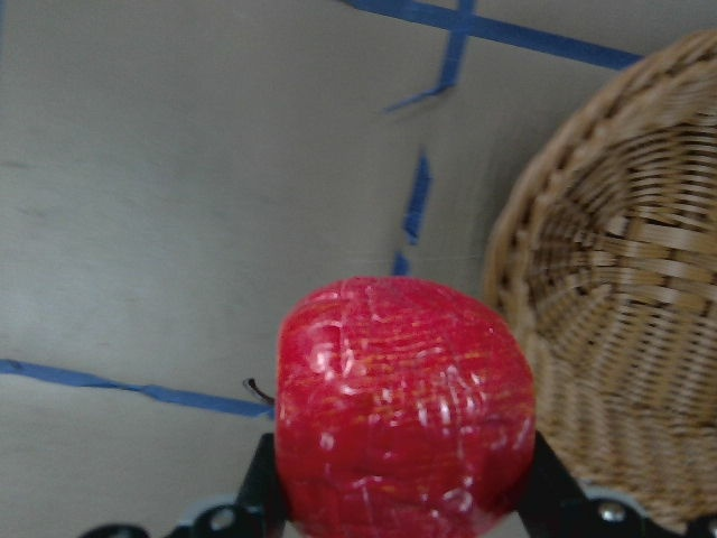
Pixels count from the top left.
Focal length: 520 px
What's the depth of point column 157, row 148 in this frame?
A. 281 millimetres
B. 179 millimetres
A

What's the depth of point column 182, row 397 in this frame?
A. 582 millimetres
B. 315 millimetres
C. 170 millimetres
B

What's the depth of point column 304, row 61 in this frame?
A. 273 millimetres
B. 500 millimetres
A

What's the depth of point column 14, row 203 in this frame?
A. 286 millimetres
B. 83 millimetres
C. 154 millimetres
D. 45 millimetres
A

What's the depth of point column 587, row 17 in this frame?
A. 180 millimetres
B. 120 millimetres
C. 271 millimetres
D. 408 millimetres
C

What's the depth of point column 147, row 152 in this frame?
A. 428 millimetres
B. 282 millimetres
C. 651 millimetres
B

